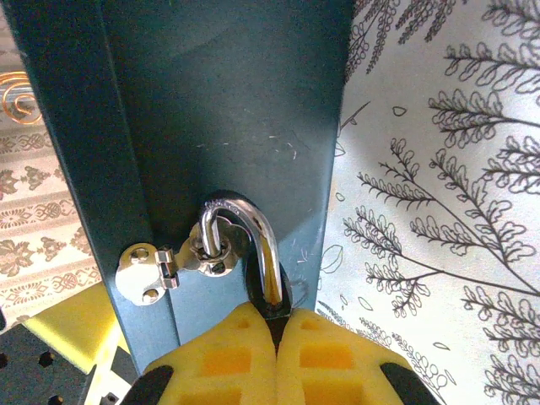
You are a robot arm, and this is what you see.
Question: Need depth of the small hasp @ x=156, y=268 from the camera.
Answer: Roughly 9.0 centimetres.

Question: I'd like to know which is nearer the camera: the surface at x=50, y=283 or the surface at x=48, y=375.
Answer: The surface at x=48, y=375.

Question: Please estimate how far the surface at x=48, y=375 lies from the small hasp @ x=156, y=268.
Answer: Roughly 9.0 centimetres.

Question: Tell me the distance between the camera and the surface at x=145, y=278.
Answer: Roughly 9.1 centimetres.

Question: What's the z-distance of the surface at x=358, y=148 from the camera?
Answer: Roughly 9.6 centimetres.

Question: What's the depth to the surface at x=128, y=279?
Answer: Roughly 9.0 centimetres.

